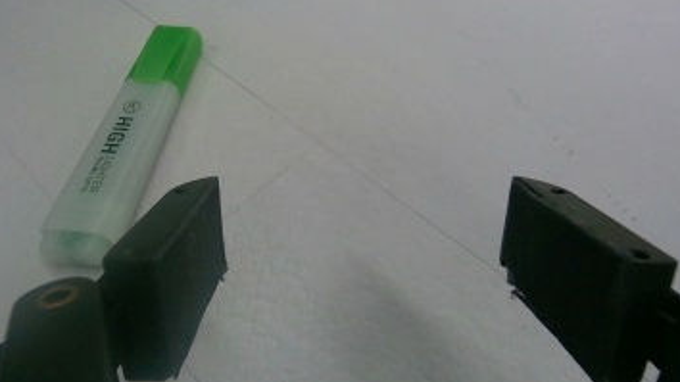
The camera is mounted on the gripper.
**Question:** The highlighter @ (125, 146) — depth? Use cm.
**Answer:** Close to 15.6 cm.

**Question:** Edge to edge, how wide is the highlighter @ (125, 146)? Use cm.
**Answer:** That'd be about 2.5 cm.

